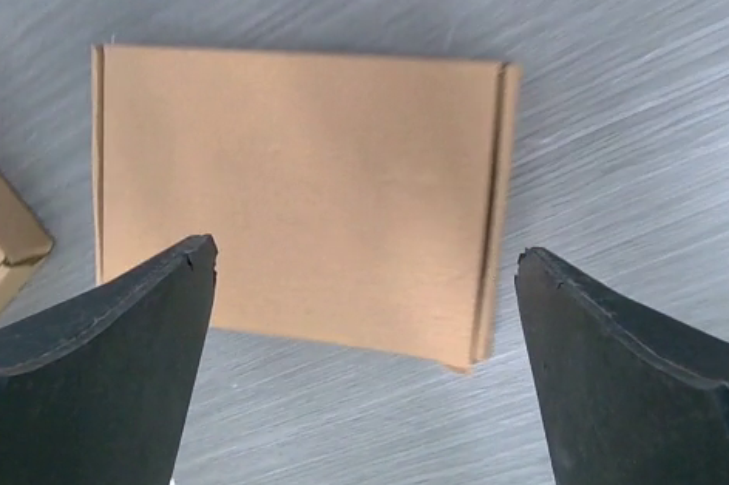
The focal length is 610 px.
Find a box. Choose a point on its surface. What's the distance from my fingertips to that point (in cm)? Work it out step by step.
Where the fingertips would meet: pixel (363, 257), depth ≈ 14.9 cm
Box: pixel (346, 178), depth ≈ 26.7 cm
Forward = object depth - fingertip depth = 26.7 - 14.9 = 11.8 cm
Right of the fingertips ≈ -0.9 cm
Down from the fingertips ≈ -2.1 cm
Total distance = sqrt(forward^2 + right^2 + down^2) = sqrt(11.8^2 + (-0.9)^2 + (-2.1)^2) = 12.0 cm
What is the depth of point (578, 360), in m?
0.106
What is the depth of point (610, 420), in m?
0.093
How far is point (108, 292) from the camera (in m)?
0.107
